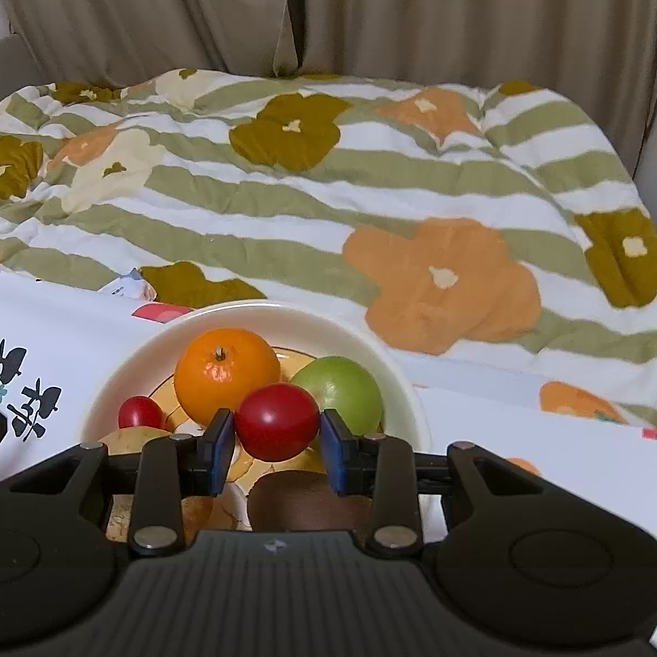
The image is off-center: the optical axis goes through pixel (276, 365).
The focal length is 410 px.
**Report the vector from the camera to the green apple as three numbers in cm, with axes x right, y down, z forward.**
(3.3, 3.0, 20.1)

